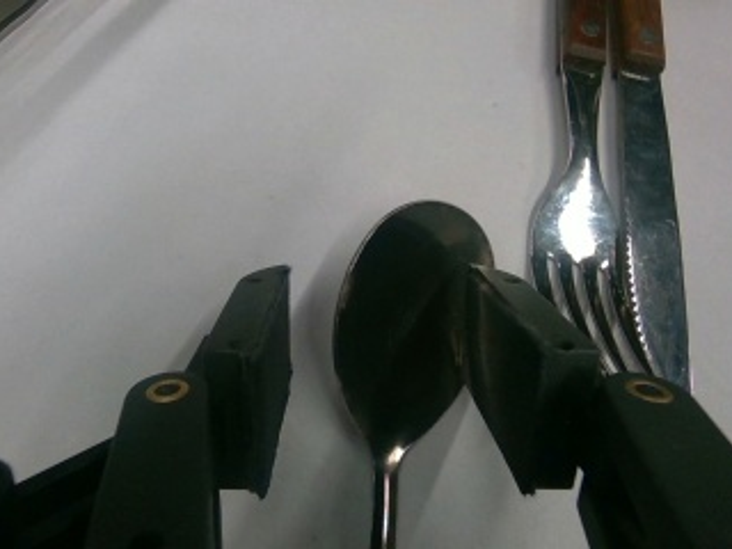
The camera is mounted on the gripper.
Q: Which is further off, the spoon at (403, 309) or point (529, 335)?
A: The spoon at (403, 309).
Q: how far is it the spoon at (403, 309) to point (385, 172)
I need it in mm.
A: About 53 millimetres.
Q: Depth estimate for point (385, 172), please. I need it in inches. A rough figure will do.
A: About 5 inches.
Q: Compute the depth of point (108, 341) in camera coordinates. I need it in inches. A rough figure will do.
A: About 4 inches.
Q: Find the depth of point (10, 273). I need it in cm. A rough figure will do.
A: About 11 centimetres.
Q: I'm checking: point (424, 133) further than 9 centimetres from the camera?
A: Yes.
